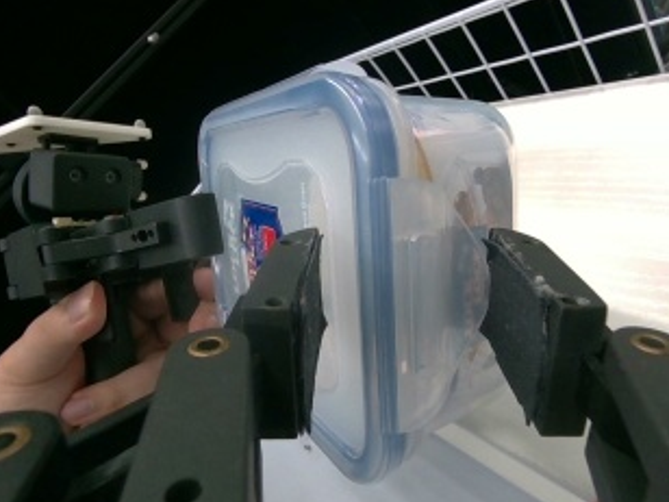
Operator: Does this frame include the container? Reply YES or NO.
Robot: YES
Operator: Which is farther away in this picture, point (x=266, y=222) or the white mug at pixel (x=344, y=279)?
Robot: I can't see the white mug here.
